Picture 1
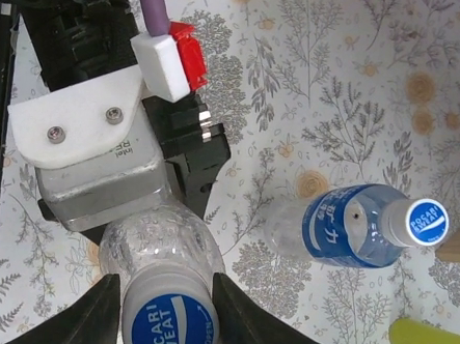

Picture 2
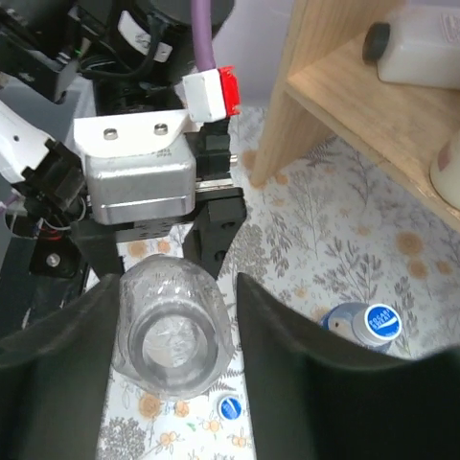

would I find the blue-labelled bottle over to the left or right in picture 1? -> Right.
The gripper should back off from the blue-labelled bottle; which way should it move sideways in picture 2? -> Left.
